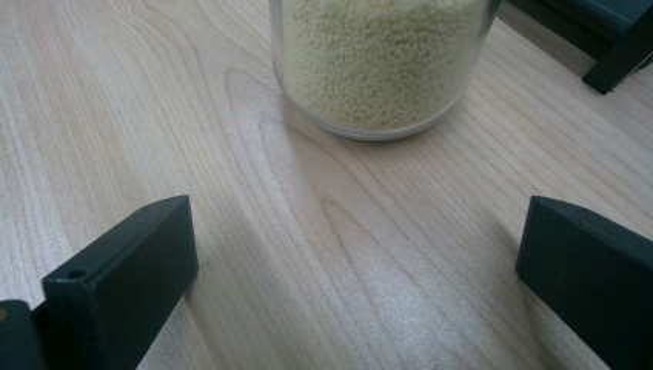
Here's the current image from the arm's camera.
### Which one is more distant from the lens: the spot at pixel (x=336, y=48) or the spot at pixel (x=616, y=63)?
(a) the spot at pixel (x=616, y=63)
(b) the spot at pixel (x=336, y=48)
(a)

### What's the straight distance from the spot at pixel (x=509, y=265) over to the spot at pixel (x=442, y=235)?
1.7 centimetres

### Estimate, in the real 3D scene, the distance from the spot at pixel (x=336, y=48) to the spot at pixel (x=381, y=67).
1.1 centimetres

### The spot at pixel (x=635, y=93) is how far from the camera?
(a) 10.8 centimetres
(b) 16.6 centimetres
(a)

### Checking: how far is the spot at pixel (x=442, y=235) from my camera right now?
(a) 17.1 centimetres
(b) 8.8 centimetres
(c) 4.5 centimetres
(b)

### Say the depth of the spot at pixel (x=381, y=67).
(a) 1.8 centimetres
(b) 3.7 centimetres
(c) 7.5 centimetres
(c)

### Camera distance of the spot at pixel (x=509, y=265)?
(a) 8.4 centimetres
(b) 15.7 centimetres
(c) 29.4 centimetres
(a)

